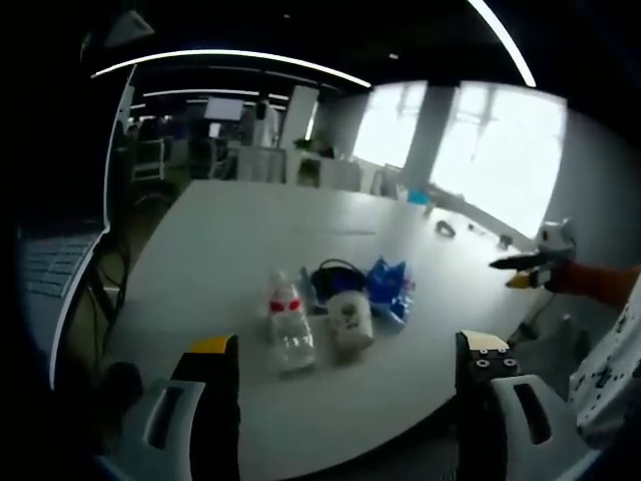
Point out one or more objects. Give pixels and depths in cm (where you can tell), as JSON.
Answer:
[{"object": "white paper cup", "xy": [350, 317], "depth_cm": 30.1}, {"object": "clear plastic bottle", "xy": [286, 319]}, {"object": "black coiled cable", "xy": [336, 272]}]

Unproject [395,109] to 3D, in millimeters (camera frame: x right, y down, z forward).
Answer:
(1032, -2582, 3311)

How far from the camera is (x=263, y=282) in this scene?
404mm

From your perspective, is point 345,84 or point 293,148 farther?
point 345,84

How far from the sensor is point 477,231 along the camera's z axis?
1442 mm

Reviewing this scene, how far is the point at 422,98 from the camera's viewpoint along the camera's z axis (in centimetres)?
277.4

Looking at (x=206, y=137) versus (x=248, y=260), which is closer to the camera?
(x=248, y=260)

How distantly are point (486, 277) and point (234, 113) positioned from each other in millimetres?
3583

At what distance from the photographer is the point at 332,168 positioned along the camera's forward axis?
5.774 ft

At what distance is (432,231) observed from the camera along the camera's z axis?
1.029m

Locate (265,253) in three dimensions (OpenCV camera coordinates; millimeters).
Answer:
(-181, 15, 495)

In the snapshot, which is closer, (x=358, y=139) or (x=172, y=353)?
(x=172, y=353)

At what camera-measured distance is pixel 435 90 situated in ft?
8.271

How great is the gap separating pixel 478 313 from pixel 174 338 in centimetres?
67.5

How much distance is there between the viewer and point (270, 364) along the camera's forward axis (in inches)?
9.97

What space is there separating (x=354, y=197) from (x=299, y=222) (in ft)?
2.000

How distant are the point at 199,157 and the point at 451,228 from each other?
281.9cm

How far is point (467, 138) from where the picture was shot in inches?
88.99
